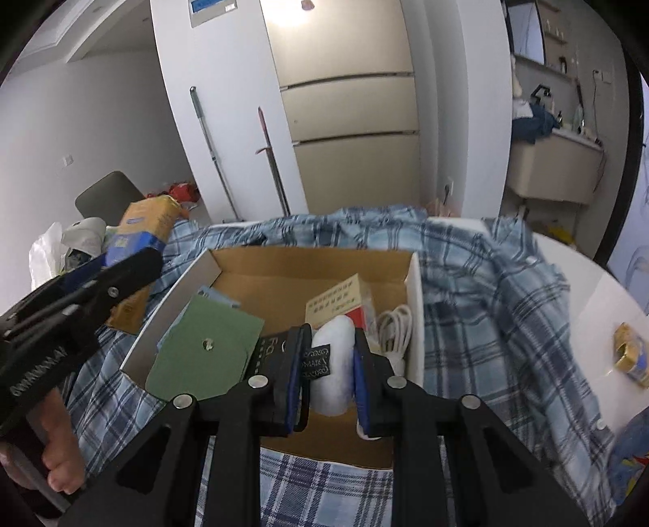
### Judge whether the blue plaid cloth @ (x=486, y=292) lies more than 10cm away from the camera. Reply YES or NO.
YES

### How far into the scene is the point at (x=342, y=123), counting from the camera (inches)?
33.4

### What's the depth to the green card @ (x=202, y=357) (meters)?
0.165

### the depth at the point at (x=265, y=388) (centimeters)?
7.4

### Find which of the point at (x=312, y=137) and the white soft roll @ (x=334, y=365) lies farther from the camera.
point at (x=312, y=137)

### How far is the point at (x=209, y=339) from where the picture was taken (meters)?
0.176

